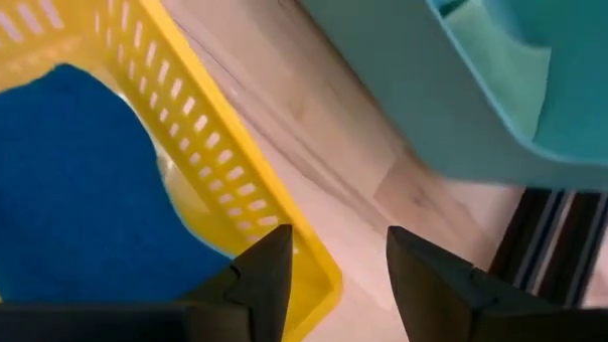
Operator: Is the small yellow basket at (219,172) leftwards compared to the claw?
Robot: yes
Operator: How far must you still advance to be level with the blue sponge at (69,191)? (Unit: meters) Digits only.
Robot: 0.020
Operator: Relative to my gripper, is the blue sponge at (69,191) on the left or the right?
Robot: left
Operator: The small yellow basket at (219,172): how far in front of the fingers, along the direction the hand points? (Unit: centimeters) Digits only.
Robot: 2.7
